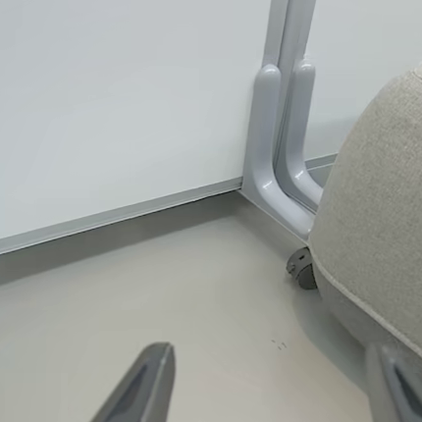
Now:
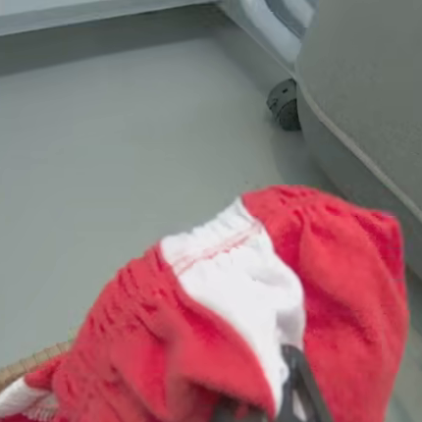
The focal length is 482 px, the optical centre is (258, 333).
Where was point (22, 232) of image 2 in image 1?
[72, 405]
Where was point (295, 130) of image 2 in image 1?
[313, 289]
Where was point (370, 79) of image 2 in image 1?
[374, 254]
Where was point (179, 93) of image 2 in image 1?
[208, 267]
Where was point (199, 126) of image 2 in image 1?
[227, 293]
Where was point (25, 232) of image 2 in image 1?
[75, 405]
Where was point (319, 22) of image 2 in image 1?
[325, 210]
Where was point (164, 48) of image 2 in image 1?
[194, 229]
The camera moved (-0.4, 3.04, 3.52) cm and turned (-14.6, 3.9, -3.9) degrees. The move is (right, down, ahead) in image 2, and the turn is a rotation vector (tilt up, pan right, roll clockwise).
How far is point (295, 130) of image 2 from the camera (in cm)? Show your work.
In image 1: (313, 289)
Lens distortion: small
Corrected for the turn = (313, 289) rotated by (14.6, -3.9, 3.9) degrees = (289, 163)
Disparity in y = 163 - 130 = 33 px
Pixels from centre = 163 - 333 = -170 px
Depth = (focal length · move down - pixels from centre · move ahead) / disparity = (482 · 3.04 - (-170) · 3.52) / 33 = (1465.28 - (-598.4)) / 33 = 2063.68 / 33 = 62.5 cm
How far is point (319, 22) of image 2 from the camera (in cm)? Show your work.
In image 1: (325, 210)
Lens distortion: too large to triangulate
Estimated depth ≈ 43.5 cm
